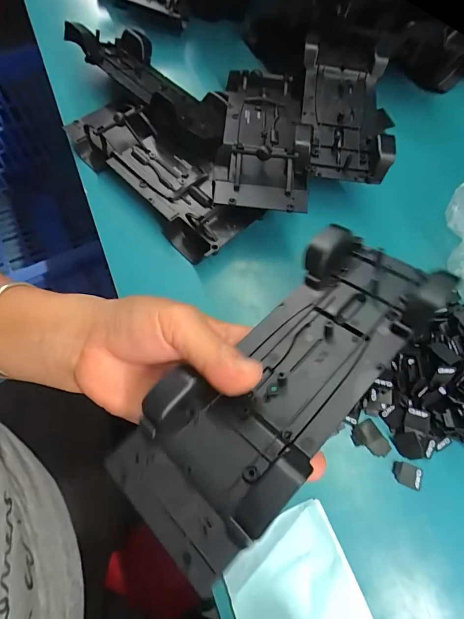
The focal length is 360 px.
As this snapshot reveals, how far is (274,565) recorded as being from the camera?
206 millimetres

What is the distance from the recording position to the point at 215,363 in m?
0.167

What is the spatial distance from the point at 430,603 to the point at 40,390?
391 millimetres

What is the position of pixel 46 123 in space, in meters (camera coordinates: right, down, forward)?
(-0.473, -0.475, 0.915)

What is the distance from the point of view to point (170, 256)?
295 millimetres

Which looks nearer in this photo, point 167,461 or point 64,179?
point 167,461

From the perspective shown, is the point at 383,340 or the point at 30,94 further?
the point at 30,94

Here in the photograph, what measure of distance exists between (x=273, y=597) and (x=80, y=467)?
0.303 meters

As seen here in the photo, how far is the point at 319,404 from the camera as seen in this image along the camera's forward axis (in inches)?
6.90

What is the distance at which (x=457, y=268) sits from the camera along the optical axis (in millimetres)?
292

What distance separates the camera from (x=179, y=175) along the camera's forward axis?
0.301m

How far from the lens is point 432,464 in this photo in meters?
0.235

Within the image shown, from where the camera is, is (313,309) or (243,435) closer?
(243,435)

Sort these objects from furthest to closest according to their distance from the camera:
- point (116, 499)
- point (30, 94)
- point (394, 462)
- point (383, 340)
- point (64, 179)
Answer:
1. point (64, 179)
2. point (30, 94)
3. point (116, 499)
4. point (394, 462)
5. point (383, 340)

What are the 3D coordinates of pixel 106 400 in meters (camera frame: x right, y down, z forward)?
(-0.070, 0.050, 0.199)

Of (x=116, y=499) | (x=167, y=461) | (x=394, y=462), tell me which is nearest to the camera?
(x=167, y=461)

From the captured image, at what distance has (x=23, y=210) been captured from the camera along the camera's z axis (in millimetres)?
1159

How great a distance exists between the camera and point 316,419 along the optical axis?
171 millimetres

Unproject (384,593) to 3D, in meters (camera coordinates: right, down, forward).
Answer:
(0.088, 0.164, 0.207)

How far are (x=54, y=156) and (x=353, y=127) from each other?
94.2 cm

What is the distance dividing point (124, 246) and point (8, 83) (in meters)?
0.846

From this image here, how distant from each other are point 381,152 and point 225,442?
0.250m

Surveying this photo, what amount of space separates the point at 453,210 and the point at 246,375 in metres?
0.241
